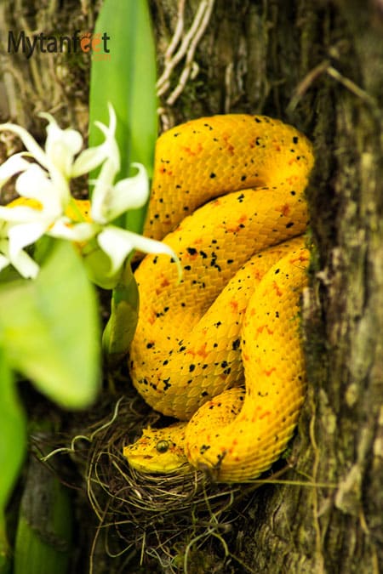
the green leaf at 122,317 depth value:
477mm.
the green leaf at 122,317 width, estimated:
13mm.
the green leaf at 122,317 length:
51mm.
